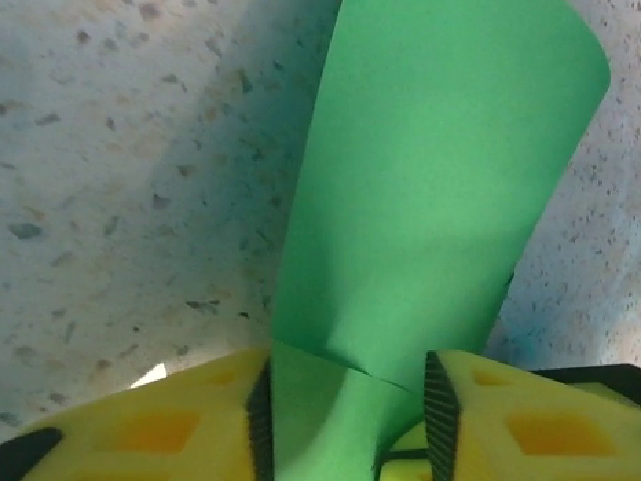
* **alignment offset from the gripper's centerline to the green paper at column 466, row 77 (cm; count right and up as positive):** 3, 4
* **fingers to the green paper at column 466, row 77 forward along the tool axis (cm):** 6
